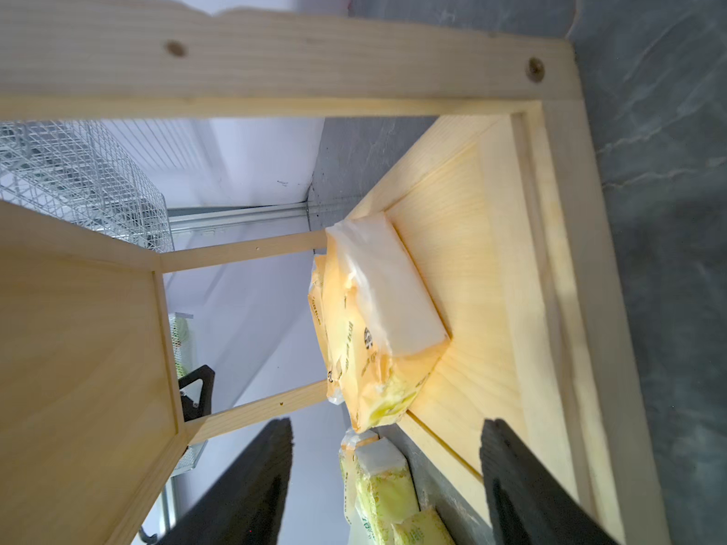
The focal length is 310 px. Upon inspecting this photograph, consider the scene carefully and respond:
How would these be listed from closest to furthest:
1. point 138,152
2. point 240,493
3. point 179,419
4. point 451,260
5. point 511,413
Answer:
point 240,493 < point 511,413 < point 451,260 < point 179,419 < point 138,152

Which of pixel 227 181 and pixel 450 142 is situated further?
pixel 227 181

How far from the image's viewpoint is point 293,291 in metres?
0.805

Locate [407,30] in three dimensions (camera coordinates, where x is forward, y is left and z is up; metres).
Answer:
(0.076, -0.011, 0.057)

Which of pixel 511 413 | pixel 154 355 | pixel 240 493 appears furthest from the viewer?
pixel 154 355

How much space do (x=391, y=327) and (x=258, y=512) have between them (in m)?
0.090

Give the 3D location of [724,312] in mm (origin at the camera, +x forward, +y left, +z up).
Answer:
(72, -90, -9)

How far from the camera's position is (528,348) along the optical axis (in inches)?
4.09

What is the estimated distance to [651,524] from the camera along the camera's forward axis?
91 mm

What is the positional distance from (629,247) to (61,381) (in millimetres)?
258

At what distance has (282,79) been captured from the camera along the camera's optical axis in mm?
67

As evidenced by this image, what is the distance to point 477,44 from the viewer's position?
3.18 inches

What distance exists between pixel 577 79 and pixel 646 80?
0.019 m

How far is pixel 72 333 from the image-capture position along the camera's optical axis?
18.4 centimetres

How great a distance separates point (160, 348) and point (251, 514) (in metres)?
0.272

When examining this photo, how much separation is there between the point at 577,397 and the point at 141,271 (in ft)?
1.046

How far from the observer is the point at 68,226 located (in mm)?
189

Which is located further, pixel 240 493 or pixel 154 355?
pixel 154 355

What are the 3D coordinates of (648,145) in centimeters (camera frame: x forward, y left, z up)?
(8.1, -8.0, 3.3)

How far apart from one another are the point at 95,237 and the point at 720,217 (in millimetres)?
299

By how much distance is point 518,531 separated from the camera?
2.77 inches

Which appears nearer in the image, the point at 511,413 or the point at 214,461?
the point at 511,413

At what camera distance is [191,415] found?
13.23 inches
